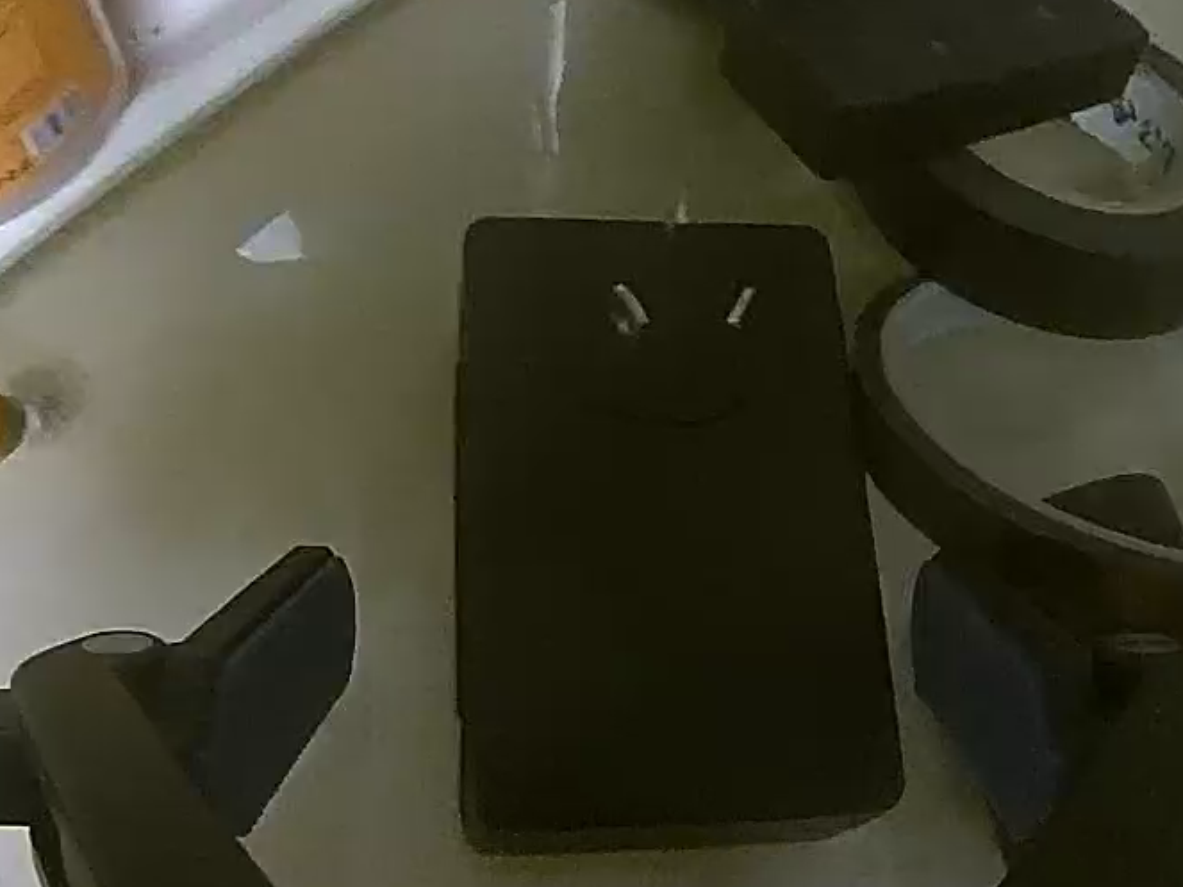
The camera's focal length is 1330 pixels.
For the black adapter at 675,530, the width is 0.05 metres.
The black adapter at 675,530 has a depth from the camera of 0.16 metres.
